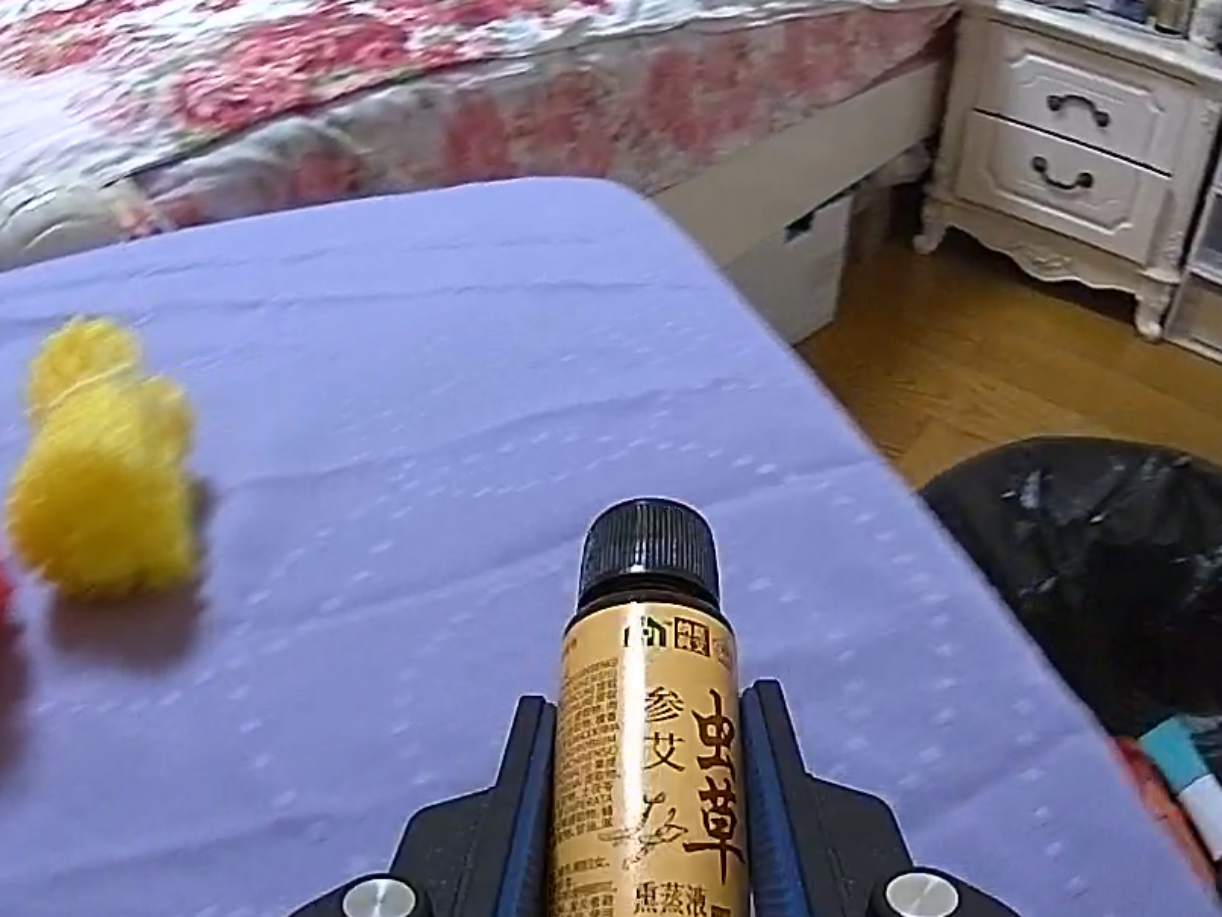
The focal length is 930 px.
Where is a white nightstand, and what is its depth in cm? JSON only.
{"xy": [1075, 144], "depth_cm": 150.0}
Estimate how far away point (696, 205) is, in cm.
106.4
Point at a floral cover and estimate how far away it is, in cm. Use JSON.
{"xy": [393, 53], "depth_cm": 65.3}
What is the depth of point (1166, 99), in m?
1.358
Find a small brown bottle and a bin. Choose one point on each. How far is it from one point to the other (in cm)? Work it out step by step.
Small brown bottle: at (651, 796), depth ≈ 9.7 cm
Bin: at (1181, 599), depth ≈ 39.4 cm
Gap in the image plane ≈ 25.8 cm
Depth gap = 39.4 - 9.7 = 29.7 cm
Distance = sqrt(gap in the image plane^2 + depth gap^2) = sqrt(25.8^2 + 29.7^2) = 39.3 cm
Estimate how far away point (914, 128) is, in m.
1.591
